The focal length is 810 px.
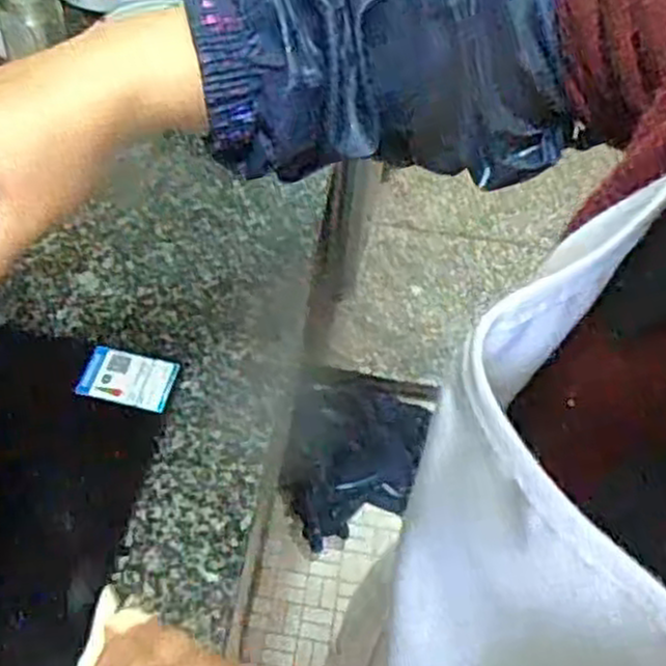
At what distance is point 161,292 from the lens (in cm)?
67.9

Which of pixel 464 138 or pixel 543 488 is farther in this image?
pixel 464 138

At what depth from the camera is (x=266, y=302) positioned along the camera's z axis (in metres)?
0.679

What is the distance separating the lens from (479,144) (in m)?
0.355

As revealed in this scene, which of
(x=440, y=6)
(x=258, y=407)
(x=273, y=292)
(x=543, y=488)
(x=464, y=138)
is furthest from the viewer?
(x=273, y=292)

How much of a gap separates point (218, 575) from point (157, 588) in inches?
1.56

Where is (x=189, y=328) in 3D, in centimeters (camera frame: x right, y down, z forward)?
(-11.6, -0.4, 65.3)

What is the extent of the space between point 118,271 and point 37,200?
1.253 feet

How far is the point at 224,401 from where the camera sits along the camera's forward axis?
2.034 feet

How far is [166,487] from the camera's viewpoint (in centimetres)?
57.2

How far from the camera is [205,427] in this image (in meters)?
0.603

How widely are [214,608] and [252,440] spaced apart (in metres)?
0.125

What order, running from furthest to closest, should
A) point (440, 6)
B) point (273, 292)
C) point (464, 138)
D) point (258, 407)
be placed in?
point (273, 292)
point (258, 407)
point (464, 138)
point (440, 6)

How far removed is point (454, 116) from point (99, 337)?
0.391 meters

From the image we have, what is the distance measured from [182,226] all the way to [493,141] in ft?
1.396

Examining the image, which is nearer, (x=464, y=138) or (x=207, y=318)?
(x=464, y=138)

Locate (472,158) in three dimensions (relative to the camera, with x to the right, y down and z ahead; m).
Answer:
(0.062, -0.078, 0.360)

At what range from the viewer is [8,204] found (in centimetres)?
30.6

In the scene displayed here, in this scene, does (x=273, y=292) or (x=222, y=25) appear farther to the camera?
(x=273, y=292)

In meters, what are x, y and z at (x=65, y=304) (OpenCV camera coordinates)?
(-0.217, -0.023, 0.658)

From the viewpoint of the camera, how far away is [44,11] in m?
0.763

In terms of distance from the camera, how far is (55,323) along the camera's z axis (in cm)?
64.2

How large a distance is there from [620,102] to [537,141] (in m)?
0.052
